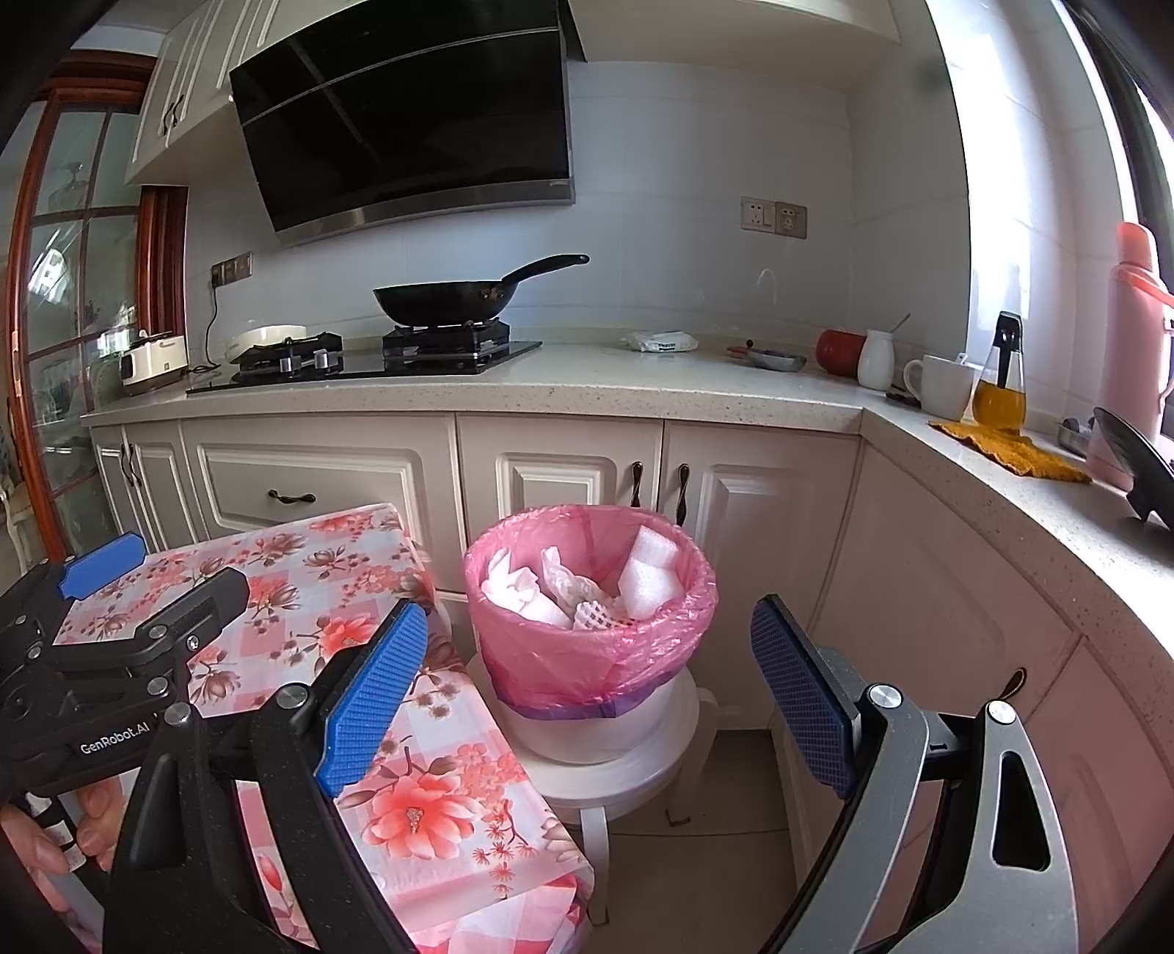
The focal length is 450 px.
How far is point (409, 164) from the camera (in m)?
0.825
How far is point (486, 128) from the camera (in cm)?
75.8
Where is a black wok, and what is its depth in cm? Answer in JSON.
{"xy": [438, 303], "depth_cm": 75.6}
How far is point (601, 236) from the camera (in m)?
1.002
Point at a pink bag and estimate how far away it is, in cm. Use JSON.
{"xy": [548, 671], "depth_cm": 33.9}
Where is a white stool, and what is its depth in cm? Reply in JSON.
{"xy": [588, 796], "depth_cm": 39.4}
